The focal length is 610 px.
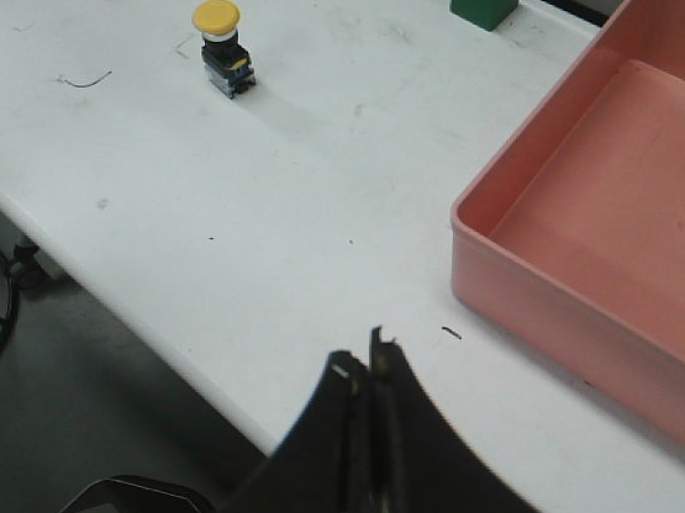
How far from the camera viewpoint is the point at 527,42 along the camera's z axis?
55.6 cm

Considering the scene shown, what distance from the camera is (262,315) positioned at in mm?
433

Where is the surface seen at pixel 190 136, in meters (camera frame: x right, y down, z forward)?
(-0.129, -0.102, 0.515)

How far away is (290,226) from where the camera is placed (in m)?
0.469

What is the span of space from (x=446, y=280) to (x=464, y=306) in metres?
0.024

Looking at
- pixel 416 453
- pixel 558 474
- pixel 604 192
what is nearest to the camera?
pixel 416 453

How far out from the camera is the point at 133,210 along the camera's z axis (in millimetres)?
479

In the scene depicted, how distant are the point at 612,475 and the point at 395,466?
0.354 meters

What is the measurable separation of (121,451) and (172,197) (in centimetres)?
81.3

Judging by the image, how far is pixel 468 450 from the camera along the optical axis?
0.080 metres

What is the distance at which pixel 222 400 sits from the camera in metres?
0.406

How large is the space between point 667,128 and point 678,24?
0.085m

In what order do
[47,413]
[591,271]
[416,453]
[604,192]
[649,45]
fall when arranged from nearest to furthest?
[416,453]
[591,271]
[604,192]
[649,45]
[47,413]

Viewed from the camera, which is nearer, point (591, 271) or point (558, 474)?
point (558, 474)

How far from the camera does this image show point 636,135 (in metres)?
0.494

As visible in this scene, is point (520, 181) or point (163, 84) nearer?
point (520, 181)

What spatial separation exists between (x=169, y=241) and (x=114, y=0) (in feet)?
0.972

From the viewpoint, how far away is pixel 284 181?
0.490 metres

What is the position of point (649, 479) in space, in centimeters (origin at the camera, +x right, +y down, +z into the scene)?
(18.5, 13.4, 37.2)

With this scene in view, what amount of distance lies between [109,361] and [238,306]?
89.5 cm

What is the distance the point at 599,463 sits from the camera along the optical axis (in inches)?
14.87

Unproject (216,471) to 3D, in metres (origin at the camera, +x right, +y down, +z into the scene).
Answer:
(-0.224, 0.383, 1.115)

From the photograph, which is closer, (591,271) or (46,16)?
(591,271)
